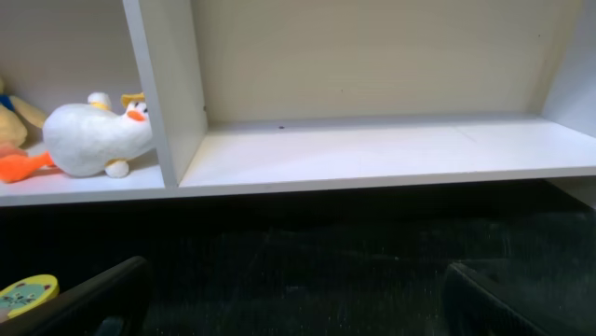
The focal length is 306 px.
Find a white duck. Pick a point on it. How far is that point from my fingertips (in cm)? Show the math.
Where the fingertips would meet: at (296, 265), depth ≈ 9.9 cm
White duck: at (93, 140), depth ≈ 30.1 cm
Ahead = object depth - fingertip depth = 30.1 - 9.9 = 20.2 cm
Right of the fingertips ≈ -20.2 cm
Down from the fingertips ≈ -6.1 cm
Distance = √(ahead² + right² + down²) = √(20.2² + (-20.2)² + (-6.1)²) = 29.2 cm
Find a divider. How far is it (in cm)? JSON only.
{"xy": [164, 93], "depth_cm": 28.1}
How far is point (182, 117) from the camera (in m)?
0.33
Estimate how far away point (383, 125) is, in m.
0.46
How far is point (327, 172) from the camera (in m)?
0.33
